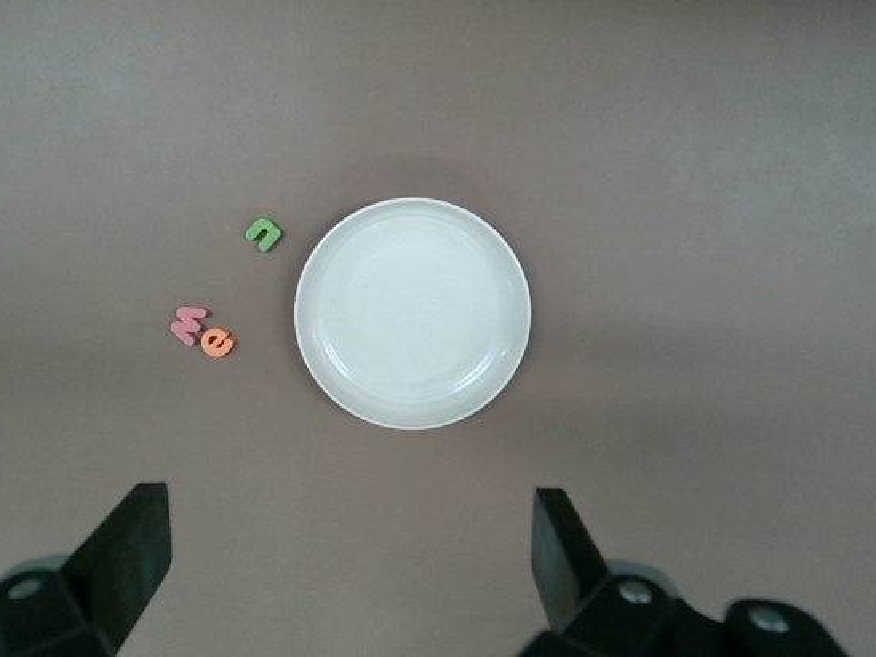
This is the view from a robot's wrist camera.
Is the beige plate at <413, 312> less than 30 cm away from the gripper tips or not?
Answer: nope
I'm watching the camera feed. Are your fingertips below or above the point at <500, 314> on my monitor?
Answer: below
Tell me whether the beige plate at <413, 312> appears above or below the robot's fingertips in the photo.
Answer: above
